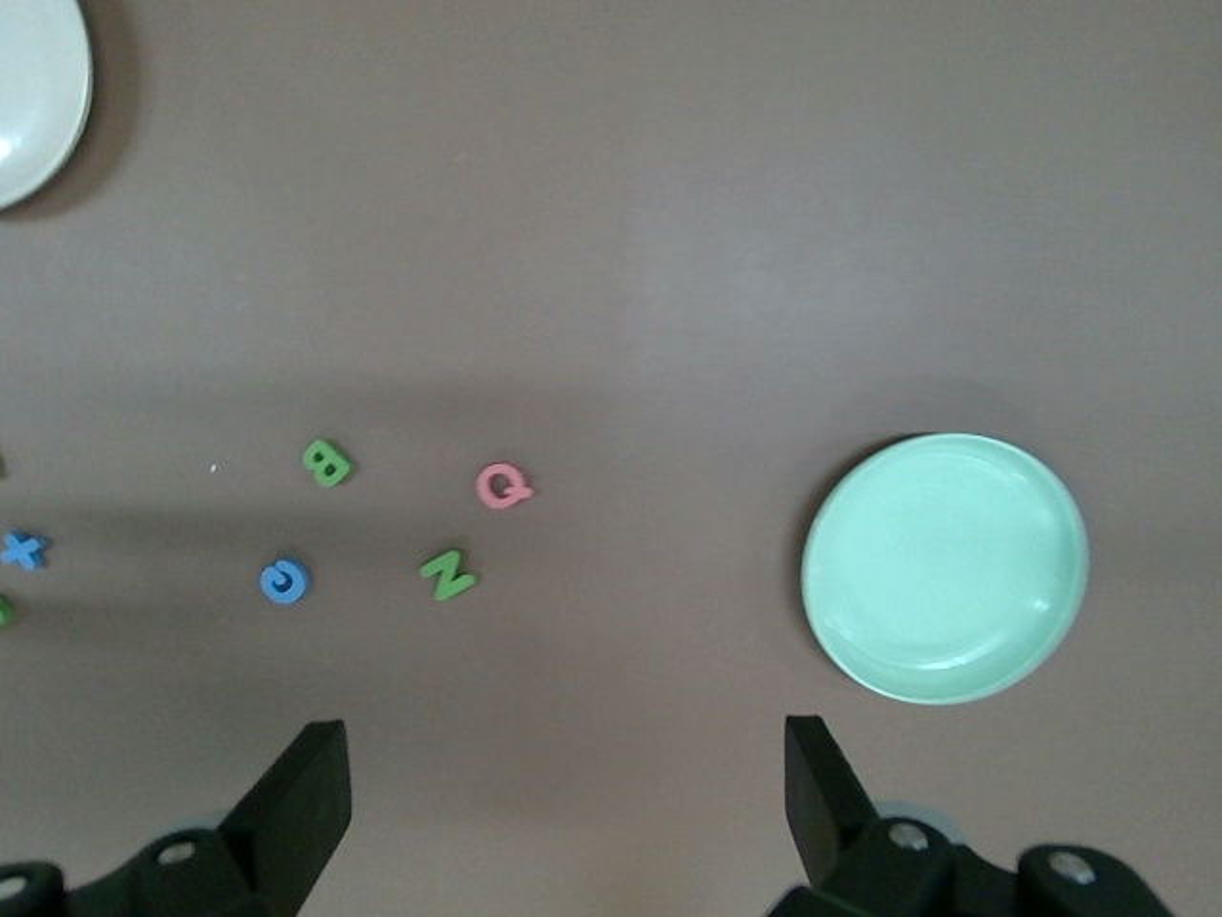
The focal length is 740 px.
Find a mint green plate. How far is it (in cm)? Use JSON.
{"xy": [944, 562], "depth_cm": 53.7}
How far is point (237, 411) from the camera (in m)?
0.526
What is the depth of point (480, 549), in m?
0.542
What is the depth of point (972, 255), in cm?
50.7
